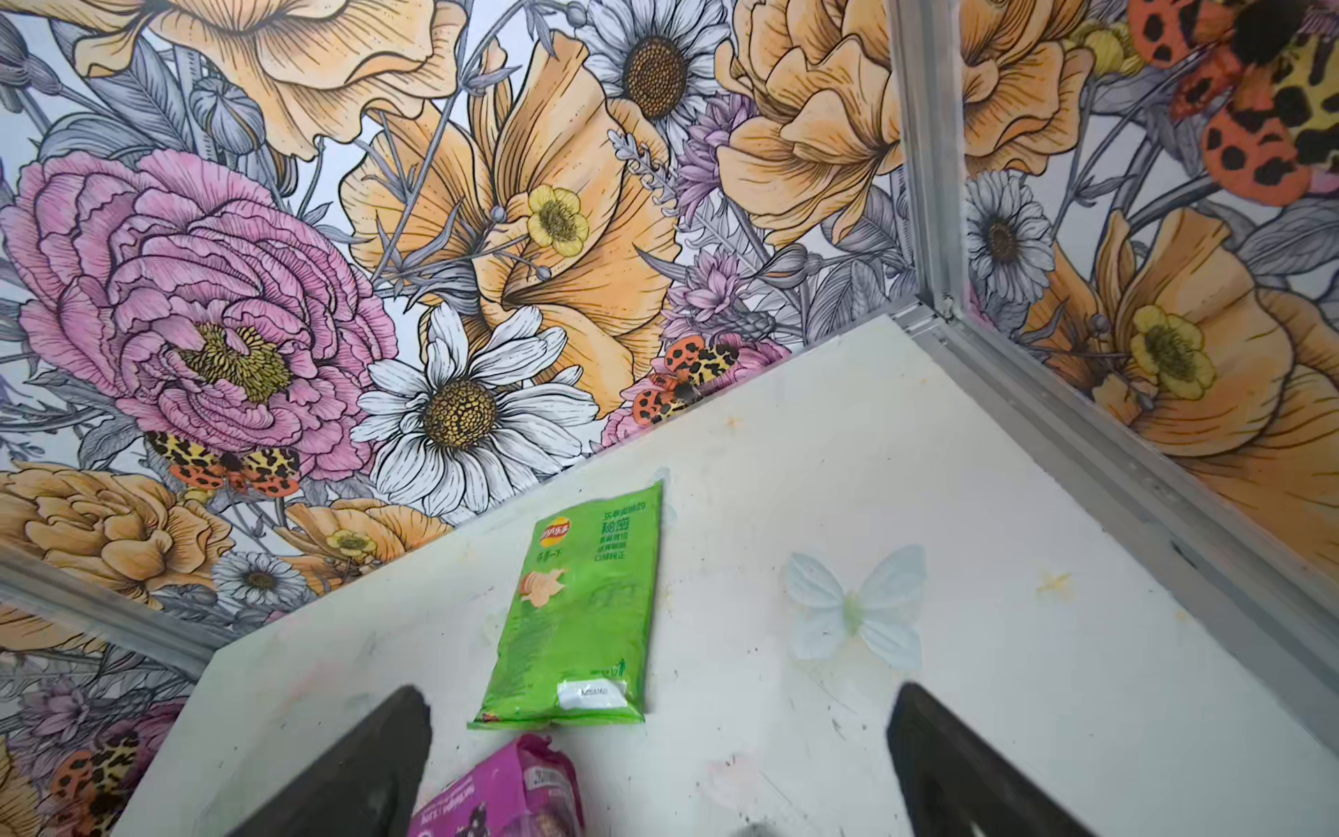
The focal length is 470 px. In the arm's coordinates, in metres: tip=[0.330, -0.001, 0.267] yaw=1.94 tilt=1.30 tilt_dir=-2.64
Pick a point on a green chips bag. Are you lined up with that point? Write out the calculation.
Green chips bag: pixel (586, 616)
Going straight down, the gripper lands: below the picture
Offset right in the picture ~ -0.190 m
Offset up in the picture ~ 0.176 m
Picture right, in the arm's axes = (cos(yaw), sin(yaw)) = (cos(1.94), sin(1.94)) = (-0.361, 0.933)
Picture up, in the arm's axes = (-sin(yaw), cos(yaw)) = (-0.933, -0.361)
Move = offset right * picture right + offset up * picture up = -0.190 * (-0.361, 0.933) + 0.176 * (-0.933, -0.361) = (-0.096, -0.241) m
Goal = tip + move = (0.330, -0.001) + (-0.096, -0.241) = (0.234, -0.242) m
Length of the move = sqrt((-0.096)**2 + (-0.241)**2) = 0.259 m
Lined up (within 0.02 m)? 0.259 >= 0.02, so no
